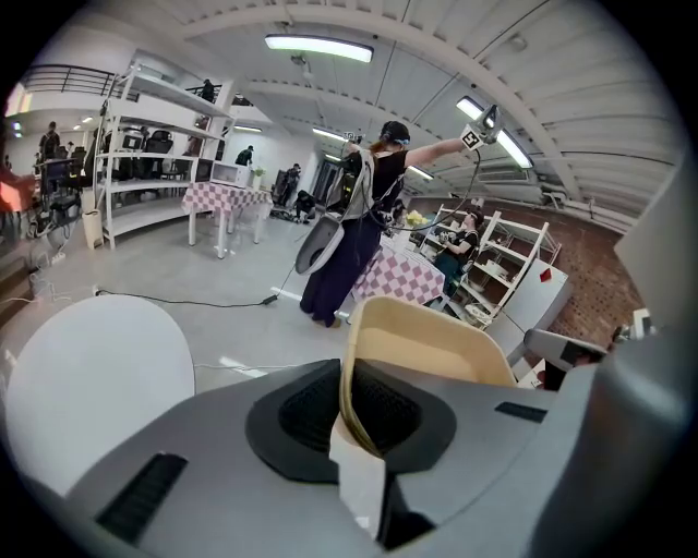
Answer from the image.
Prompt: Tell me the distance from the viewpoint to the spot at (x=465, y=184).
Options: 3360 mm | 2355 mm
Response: 3360 mm

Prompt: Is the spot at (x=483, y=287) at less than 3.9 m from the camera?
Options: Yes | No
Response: Yes

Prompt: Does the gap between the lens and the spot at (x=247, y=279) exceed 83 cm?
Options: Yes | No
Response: Yes

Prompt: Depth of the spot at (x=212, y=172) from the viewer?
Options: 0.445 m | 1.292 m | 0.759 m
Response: 1.292 m

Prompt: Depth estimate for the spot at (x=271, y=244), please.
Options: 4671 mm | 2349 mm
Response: 2349 mm

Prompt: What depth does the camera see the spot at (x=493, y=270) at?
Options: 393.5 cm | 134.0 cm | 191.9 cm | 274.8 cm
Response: 191.9 cm

